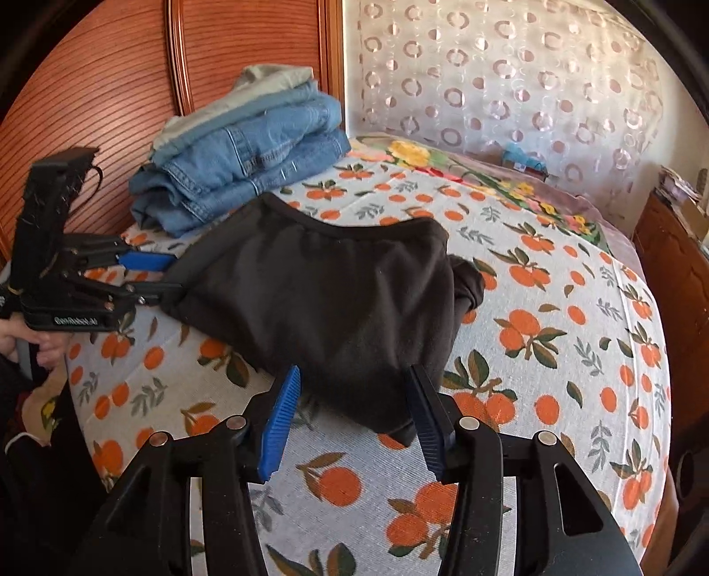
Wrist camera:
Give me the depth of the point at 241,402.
0.145 meters
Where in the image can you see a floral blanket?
485,181
